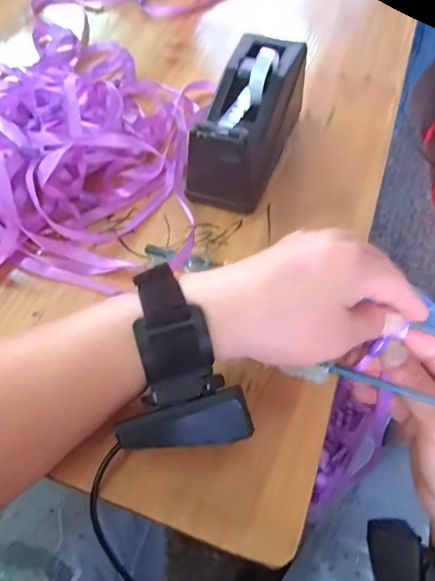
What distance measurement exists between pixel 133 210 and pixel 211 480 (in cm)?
22.0

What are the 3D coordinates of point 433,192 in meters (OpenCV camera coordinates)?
(0.646, -0.293, 1.340)

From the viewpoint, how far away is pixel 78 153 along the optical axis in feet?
1.184

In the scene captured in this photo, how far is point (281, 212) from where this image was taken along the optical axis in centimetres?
36.4

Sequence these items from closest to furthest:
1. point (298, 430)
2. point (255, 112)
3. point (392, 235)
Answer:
point (298, 430), point (255, 112), point (392, 235)

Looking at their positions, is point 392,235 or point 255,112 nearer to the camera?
point 255,112

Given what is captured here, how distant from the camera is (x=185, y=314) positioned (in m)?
0.217

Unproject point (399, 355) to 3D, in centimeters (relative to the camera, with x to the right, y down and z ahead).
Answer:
(12.3, 4.4, 30.4)

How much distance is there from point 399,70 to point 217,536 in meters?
0.471

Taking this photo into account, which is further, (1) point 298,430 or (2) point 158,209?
(2) point 158,209

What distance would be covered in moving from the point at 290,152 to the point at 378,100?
11.8cm

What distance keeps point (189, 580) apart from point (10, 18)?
939mm

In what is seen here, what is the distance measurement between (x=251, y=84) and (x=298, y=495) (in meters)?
0.291

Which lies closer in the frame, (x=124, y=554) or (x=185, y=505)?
(x=185, y=505)

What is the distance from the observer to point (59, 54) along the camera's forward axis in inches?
19.16

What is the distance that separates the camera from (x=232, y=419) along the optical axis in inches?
9.31

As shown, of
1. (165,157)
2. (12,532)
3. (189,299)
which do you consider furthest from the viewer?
(12,532)

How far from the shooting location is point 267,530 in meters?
0.236

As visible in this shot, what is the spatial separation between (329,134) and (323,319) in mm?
243

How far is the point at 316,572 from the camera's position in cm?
47.8

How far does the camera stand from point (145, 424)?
0.234 meters

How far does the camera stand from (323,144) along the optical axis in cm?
40.8

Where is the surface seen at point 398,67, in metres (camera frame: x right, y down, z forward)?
(0.192, -0.236, 0.475)
